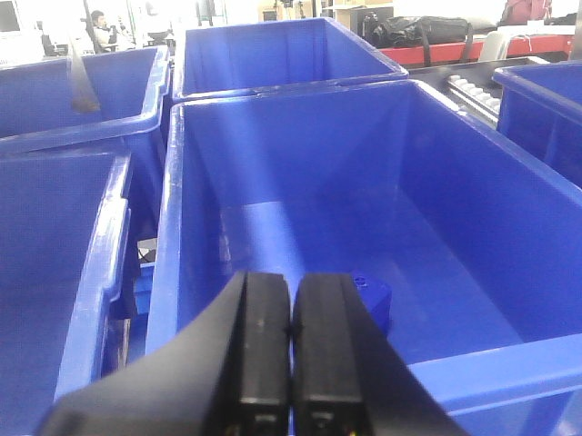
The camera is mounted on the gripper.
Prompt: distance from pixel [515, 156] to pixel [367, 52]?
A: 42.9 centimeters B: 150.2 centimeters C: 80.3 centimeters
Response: A

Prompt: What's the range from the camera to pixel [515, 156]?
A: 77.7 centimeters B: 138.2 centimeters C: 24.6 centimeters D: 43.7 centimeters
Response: D

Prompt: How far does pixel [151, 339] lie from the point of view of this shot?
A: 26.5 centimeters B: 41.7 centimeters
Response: A

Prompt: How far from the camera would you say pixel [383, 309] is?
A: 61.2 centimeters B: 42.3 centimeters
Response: B

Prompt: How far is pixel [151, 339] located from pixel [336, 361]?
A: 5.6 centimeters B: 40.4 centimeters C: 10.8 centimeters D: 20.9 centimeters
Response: D

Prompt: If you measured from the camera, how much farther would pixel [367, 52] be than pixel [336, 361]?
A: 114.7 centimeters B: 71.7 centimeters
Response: B

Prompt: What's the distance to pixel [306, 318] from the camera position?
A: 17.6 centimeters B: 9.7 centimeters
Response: B

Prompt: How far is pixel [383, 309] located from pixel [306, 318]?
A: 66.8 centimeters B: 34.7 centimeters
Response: B

